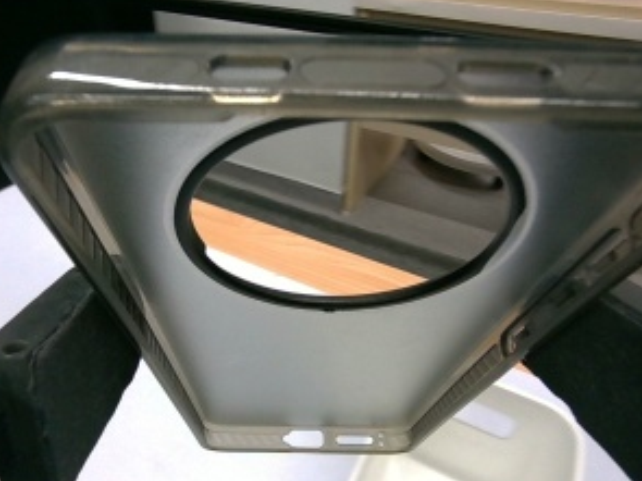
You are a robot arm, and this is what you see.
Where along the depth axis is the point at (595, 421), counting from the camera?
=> 3.2 inches.
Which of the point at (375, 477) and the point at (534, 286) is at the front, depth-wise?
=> The point at (534, 286).
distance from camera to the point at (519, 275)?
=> 2.8 inches.
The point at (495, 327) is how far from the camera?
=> 3.4 inches.
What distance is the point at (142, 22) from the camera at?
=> 54.7 inches.
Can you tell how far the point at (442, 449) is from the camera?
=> 12.5 inches.
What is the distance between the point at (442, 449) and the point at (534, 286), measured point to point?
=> 11.0 inches.
